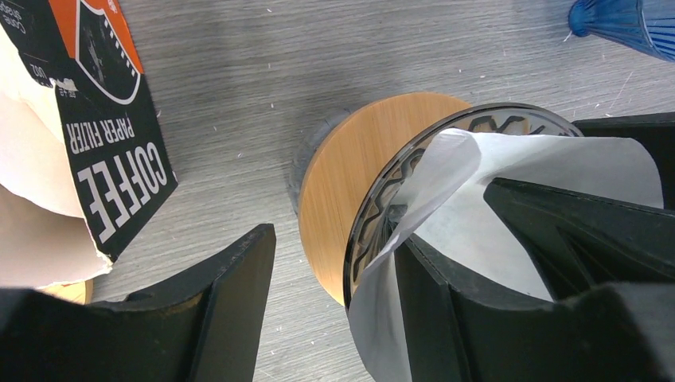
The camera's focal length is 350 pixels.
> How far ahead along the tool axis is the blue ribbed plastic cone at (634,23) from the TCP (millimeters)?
about 147mm
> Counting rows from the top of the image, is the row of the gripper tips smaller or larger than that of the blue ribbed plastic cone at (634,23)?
larger
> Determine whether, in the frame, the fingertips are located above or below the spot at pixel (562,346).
above
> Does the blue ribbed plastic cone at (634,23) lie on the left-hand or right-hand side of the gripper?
right
